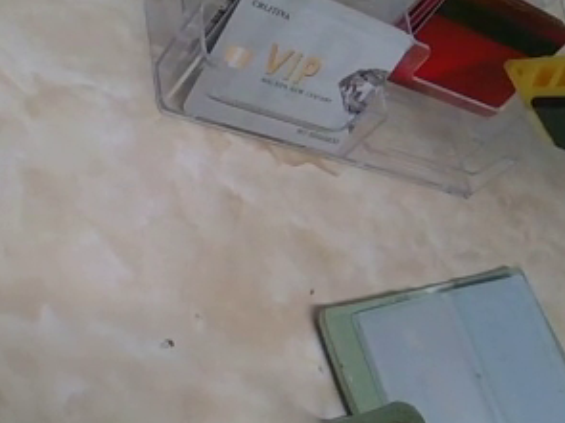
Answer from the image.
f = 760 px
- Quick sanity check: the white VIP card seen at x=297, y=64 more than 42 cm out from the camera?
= Nope
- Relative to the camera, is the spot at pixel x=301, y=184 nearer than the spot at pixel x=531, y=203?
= Yep
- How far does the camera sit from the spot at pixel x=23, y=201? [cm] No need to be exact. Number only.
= 23
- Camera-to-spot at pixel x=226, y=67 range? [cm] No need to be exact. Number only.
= 29
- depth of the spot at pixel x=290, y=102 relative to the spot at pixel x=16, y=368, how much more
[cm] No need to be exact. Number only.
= 11
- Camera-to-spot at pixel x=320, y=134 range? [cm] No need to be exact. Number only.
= 34
